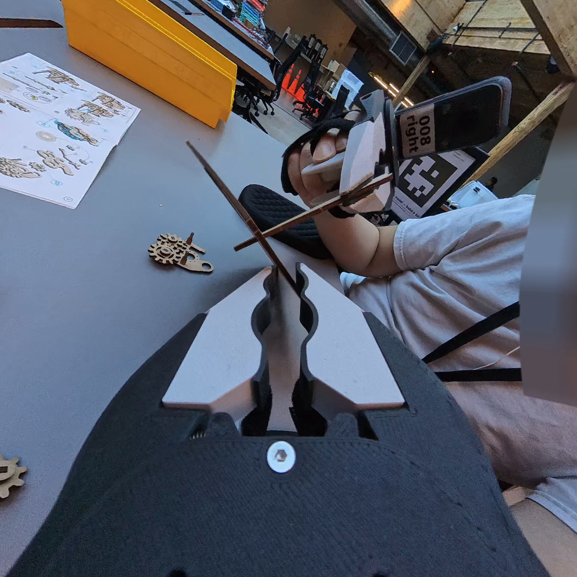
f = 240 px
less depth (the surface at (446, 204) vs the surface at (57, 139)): surface at (57, 139)
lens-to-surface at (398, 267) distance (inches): 17.0
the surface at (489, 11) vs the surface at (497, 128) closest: surface at (497, 128)
